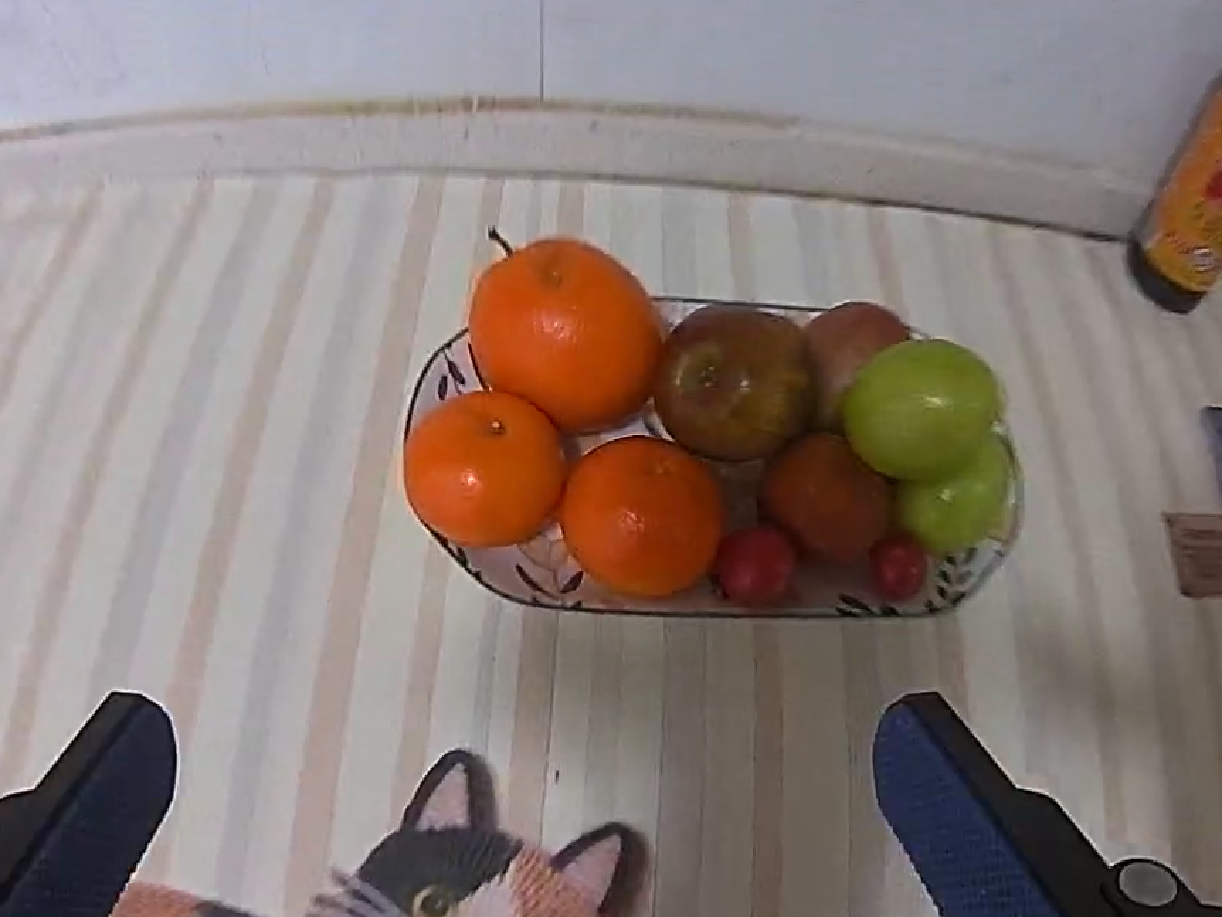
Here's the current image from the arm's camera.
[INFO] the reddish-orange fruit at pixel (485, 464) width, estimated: 6 cm
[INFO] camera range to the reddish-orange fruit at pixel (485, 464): 32 cm
